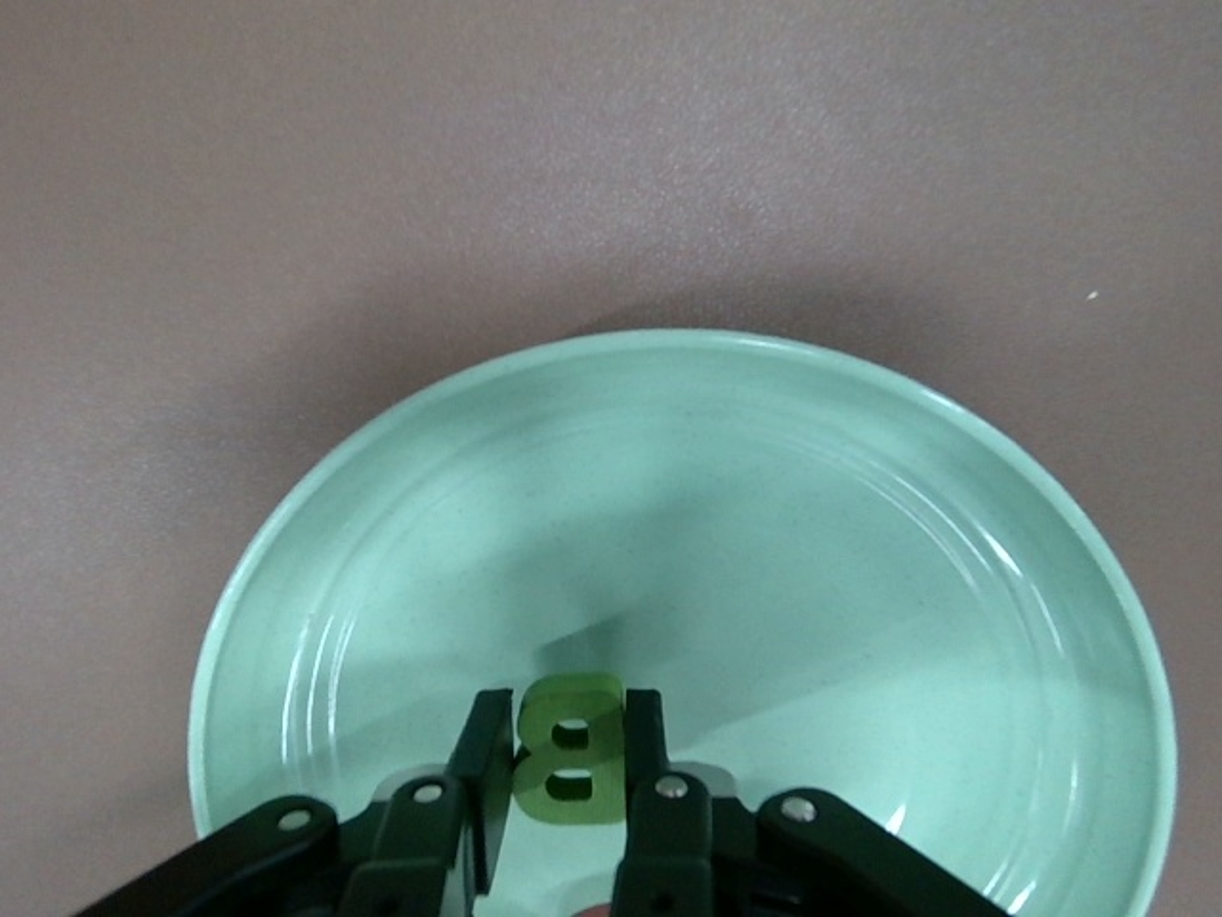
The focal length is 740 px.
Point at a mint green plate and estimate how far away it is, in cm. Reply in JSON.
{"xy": [867, 606], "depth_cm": 16.3}
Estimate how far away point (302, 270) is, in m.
0.153
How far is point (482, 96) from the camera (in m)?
0.143
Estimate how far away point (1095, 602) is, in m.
0.145
